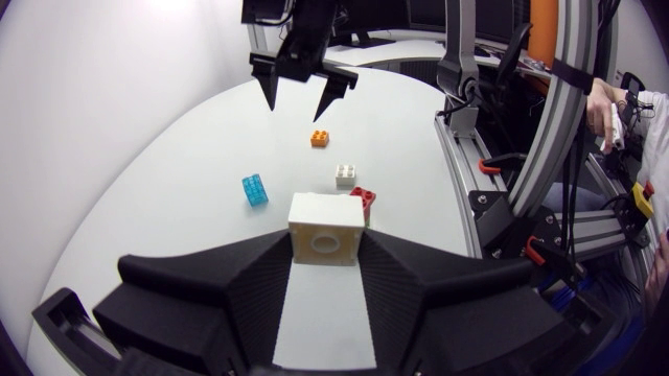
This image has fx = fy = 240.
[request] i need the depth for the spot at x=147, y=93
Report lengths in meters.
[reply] ~0.636m
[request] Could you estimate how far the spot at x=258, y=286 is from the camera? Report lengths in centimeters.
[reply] ~5.8cm
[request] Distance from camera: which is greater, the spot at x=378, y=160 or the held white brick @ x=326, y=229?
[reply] the spot at x=378, y=160
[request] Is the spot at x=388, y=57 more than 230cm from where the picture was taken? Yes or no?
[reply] no
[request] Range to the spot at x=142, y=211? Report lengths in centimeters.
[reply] ~40.3cm
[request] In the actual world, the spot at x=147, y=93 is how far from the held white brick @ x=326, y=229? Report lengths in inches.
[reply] ~34.4in
